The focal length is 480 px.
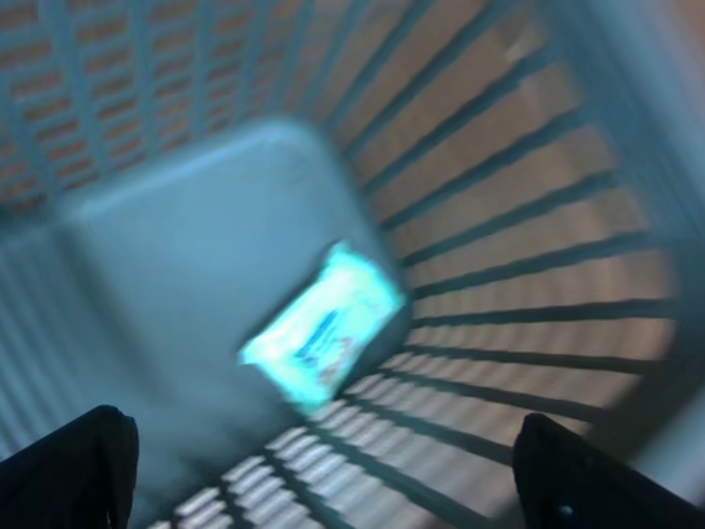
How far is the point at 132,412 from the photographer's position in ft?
1.087

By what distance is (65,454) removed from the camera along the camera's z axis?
0.071m

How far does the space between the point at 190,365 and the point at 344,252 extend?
152 mm

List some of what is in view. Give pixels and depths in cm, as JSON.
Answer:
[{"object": "grey basket", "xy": [541, 221], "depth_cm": 28.2}, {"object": "light teal packet", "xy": [323, 326], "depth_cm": 37.2}]

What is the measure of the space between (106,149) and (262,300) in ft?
0.518

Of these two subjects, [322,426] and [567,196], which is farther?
[322,426]

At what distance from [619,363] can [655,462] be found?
0.202ft

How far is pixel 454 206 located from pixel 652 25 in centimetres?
15.1

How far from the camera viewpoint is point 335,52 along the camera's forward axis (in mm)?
328

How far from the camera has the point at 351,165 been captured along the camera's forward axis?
0.403 m

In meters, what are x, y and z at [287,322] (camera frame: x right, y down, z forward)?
(-0.051, 0.044, 0.364)

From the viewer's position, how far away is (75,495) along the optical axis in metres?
0.075

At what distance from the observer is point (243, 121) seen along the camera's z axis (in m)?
0.377

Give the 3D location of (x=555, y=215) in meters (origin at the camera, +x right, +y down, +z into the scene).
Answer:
(0.112, -0.027, 0.272)

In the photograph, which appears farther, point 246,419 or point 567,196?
point 246,419

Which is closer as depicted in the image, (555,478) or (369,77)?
(555,478)

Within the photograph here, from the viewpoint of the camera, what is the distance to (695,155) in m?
0.209

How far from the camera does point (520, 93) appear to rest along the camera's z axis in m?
0.254
